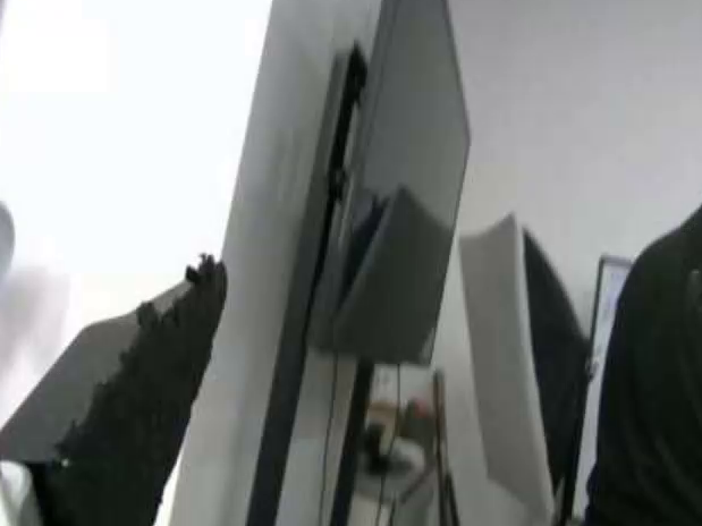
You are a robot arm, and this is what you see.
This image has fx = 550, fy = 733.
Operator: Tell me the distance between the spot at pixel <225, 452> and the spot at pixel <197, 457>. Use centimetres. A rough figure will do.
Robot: Estimated: 8 cm.
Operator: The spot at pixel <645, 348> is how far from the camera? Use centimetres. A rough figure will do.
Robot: I'd say 92 cm.
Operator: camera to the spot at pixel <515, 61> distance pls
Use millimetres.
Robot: Close to 3139 mm.
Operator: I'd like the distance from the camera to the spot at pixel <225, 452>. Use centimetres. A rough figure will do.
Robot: Close to 101 cm.
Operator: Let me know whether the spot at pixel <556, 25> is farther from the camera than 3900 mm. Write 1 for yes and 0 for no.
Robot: 0
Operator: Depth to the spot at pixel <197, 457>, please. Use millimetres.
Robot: The camera is 937 mm from the spot at pixel <197, 457>.
